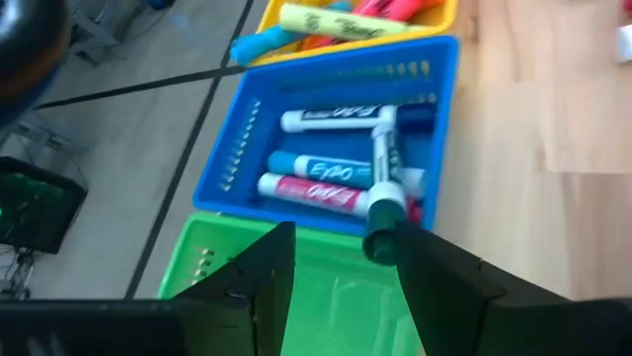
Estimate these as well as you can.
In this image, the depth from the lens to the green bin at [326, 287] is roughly 8 in.
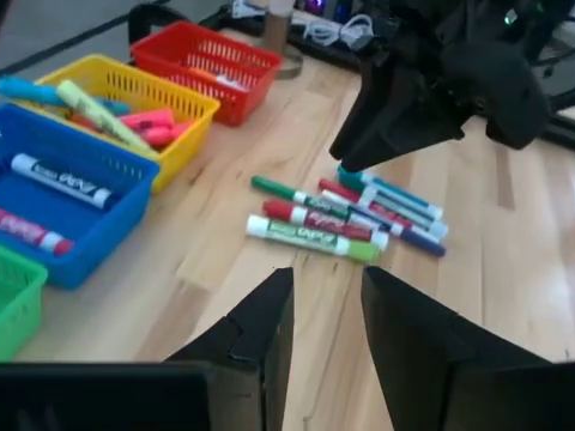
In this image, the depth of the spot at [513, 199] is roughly 19 in.
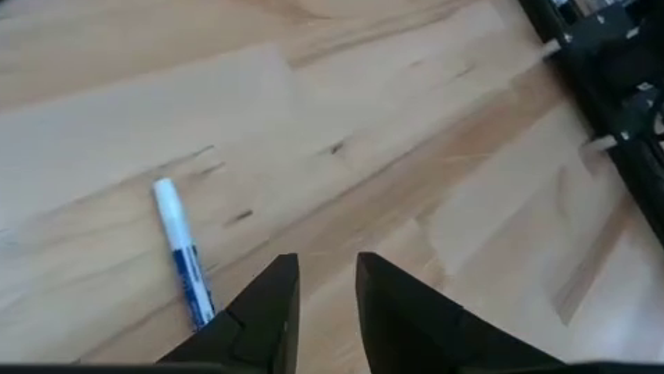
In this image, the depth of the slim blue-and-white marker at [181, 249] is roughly 7 in.
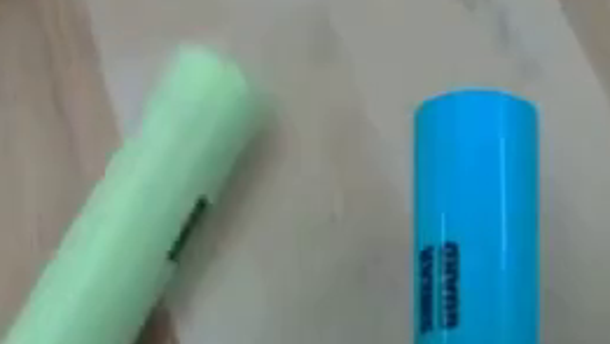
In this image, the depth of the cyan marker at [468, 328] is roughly 4 in.
